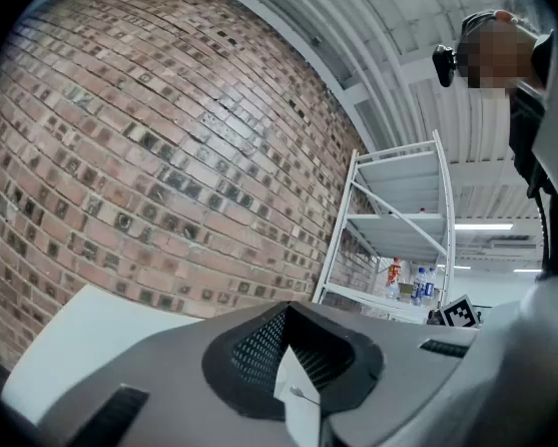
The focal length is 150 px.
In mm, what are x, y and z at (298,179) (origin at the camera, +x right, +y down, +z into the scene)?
(93, -217, 728)

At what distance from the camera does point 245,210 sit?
1.860 ft

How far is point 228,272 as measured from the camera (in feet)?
1.729

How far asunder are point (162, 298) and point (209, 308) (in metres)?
0.164

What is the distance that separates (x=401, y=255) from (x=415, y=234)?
572 millimetres

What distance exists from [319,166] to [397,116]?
108.3 cm

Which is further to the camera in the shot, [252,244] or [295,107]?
[295,107]

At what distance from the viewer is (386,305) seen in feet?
1.745

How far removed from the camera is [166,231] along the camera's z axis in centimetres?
40.6

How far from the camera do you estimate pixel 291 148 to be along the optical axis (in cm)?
69.8

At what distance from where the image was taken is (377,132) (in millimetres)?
1294

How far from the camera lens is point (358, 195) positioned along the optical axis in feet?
3.826

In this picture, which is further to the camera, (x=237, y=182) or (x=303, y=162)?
(x=303, y=162)

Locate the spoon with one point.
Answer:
(293, 390)

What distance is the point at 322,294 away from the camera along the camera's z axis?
30.08 inches

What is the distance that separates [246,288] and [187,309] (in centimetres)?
22.9

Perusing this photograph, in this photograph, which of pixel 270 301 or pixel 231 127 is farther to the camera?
pixel 270 301

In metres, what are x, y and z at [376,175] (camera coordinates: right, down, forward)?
(0.728, -0.361, 0.978)
